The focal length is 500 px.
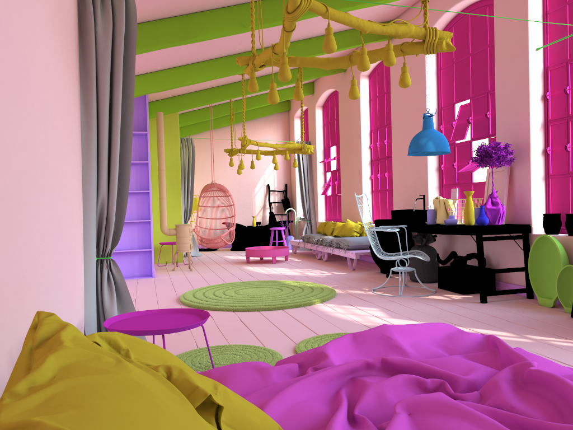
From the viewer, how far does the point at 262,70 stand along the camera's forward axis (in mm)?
9227

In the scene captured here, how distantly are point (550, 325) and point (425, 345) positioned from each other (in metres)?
2.49

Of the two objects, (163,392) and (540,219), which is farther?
(540,219)

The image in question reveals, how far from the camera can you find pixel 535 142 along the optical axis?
546cm

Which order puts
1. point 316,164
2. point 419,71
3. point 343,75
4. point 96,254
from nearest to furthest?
point 96,254 < point 419,71 < point 343,75 < point 316,164

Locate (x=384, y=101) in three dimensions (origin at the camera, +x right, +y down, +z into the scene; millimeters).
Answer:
(1796, -2189, 9126)

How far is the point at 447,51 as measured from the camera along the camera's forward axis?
395 cm

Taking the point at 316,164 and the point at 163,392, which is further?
the point at 316,164

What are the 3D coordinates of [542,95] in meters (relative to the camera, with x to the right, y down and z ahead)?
(2.82, -1.38, 5.47)

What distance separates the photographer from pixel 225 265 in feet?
31.0

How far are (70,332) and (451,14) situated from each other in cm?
712

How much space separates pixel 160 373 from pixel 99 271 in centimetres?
243

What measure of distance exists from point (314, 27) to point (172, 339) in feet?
16.9

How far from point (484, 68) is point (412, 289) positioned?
3.01 m

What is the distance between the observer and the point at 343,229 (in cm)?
947

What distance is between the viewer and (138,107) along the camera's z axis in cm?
812

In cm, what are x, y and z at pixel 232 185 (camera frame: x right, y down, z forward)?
(-150, -99, 1382)

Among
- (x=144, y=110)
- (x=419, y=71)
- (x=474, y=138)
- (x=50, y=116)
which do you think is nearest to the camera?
(x=50, y=116)

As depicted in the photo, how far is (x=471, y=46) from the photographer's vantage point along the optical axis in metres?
6.68

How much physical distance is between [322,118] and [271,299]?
7490 millimetres

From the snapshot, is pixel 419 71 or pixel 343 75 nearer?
pixel 419 71

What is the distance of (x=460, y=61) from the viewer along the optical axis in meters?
6.92

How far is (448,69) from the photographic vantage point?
7192mm
